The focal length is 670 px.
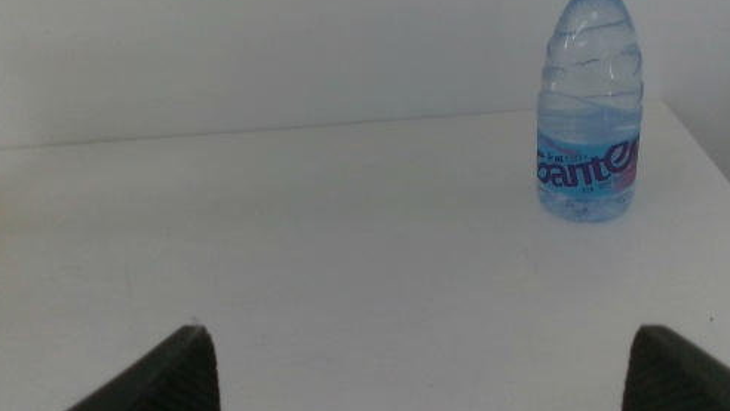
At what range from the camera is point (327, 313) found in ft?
1.313

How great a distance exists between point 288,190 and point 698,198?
0.303 metres

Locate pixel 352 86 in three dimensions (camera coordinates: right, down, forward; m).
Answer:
(-0.012, -0.110, 0.620)

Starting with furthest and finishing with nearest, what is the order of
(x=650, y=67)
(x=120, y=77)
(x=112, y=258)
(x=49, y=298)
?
(x=120, y=77) → (x=650, y=67) → (x=112, y=258) → (x=49, y=298)

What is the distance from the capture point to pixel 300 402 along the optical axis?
34.2cm

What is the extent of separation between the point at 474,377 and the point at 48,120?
1.694 ft

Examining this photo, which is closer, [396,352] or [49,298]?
[396,352]

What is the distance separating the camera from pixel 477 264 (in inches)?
16.78

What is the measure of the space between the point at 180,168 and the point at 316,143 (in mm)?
121

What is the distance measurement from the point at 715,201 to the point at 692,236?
0.052 m

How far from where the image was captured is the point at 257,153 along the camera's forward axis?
23.66 inches

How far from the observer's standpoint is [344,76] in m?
0.615

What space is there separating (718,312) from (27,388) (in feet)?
1.242

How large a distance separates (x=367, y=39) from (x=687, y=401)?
1.738 feet

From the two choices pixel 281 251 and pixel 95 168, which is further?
pixel 95 168

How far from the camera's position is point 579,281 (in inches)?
15.80

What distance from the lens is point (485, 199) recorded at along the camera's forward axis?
49.5 centimetres

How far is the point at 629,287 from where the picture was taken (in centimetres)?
39.1

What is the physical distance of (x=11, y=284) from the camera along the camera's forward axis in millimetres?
463

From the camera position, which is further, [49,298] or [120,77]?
[120,77]

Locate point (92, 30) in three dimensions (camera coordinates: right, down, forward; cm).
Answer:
(-24.4, -15.7, 61.2)

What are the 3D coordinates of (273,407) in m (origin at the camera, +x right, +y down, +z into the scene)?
(-0.046, 0.101, 0.342)

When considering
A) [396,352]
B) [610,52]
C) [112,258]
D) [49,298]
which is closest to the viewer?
[396,352]
